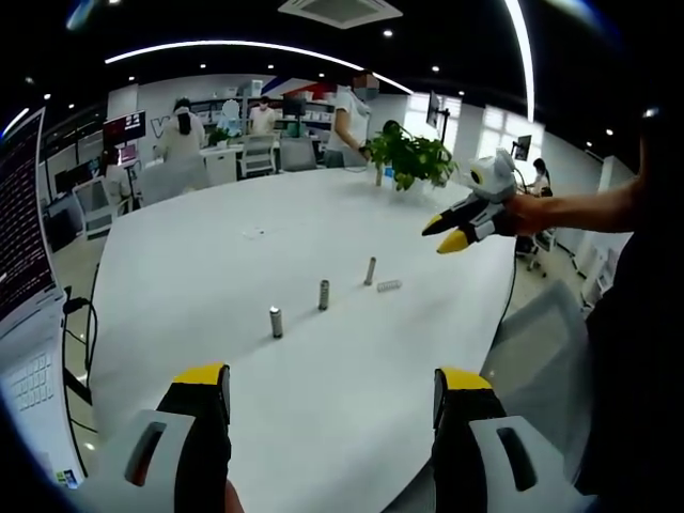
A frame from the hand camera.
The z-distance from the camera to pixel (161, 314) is 31cm.
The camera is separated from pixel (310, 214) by 70cm.
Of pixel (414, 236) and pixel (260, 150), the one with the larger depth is pixel (260, 150).
